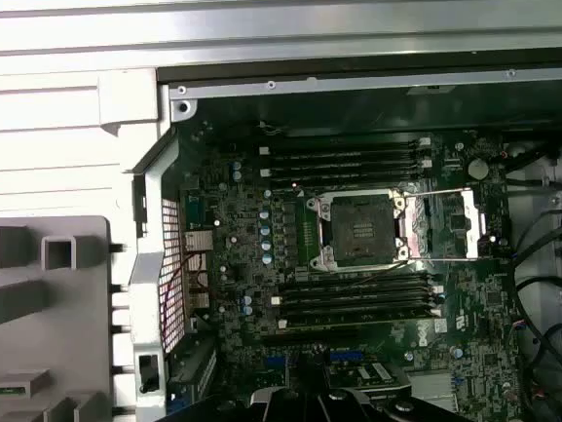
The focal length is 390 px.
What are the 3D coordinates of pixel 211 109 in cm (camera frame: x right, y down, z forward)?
(-4.3, -6.3, 24.3)

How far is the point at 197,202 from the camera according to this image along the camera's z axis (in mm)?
360

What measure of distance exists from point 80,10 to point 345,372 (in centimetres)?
42.8

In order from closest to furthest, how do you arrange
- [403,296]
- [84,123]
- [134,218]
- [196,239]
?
1. [134,218]
2. [196,239]
3. [403,296]
4. [84,123]

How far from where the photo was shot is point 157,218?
22.6 cm

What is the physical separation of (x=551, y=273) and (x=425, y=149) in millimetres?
184

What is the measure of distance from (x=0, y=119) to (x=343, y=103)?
1.136 feet

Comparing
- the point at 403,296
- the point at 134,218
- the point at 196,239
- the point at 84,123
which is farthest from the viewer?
the point at 84,123

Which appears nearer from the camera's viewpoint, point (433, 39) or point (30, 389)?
point (30, 389)

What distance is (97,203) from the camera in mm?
381

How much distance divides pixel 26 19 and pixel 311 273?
1.243 feet

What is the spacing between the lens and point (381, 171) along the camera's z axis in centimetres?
36.5

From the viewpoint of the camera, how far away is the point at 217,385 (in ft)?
1.159

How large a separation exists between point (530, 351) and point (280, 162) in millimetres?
304

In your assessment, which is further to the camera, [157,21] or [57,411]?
[157,21]

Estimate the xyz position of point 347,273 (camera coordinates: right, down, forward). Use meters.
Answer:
(0.062, 0.058, 0.361)

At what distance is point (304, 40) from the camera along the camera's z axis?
38.7 centimetres

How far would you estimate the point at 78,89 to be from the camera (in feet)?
1.264

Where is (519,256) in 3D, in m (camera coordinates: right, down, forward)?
(0.212, 0.041, 0.338)

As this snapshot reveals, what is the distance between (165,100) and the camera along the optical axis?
217 millimetres

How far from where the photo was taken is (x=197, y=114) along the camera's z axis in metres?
0.222

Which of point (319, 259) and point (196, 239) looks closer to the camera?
point (196, 239)

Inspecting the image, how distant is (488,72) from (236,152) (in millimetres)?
218
